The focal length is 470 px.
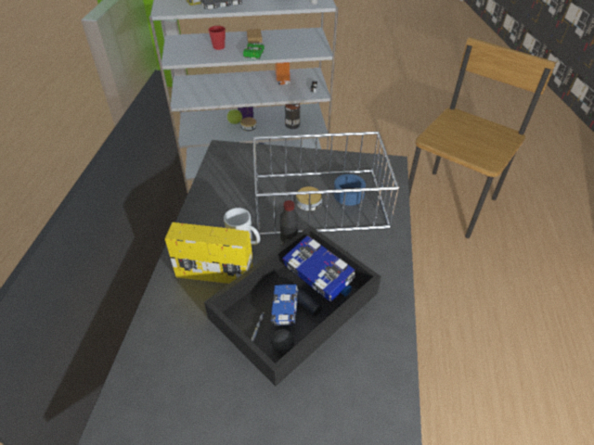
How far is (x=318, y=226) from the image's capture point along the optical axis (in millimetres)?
1458

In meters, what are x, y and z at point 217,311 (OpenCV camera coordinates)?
(-0.194, 0.219, 1.150)

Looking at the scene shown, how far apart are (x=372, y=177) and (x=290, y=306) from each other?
64.1 centimetres

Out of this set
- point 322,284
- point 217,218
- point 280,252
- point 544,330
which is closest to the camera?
point 322,284

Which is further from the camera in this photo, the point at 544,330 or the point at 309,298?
the point at 544,330

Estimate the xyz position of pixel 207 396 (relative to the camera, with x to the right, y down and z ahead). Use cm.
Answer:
(-20.6, 40.0, 107.8)

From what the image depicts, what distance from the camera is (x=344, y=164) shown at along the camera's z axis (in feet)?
5.278

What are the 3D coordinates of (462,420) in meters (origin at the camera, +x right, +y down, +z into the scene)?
(0.652, 0.780, 1.847)

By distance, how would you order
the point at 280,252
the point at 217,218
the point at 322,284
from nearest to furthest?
the point at 322,284 → the point at 280,252 → the point at 217,218

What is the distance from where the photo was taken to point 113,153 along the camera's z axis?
1.336 m

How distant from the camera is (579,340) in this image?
2097 millimetres

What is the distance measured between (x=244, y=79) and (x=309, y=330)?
5.244 ft

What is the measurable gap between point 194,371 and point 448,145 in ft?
5.734

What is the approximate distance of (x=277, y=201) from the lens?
1537 mm

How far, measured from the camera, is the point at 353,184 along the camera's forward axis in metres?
1.575

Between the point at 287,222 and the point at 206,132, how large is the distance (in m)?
1.308

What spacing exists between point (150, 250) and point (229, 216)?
0.465 metres

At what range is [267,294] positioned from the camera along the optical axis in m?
1.275

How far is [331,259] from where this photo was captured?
4.047ft

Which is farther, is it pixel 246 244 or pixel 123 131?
pixel 123 131

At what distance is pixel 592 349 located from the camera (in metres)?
2.065

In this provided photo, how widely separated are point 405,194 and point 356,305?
20.25 inches

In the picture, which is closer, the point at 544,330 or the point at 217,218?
the point at 217,218
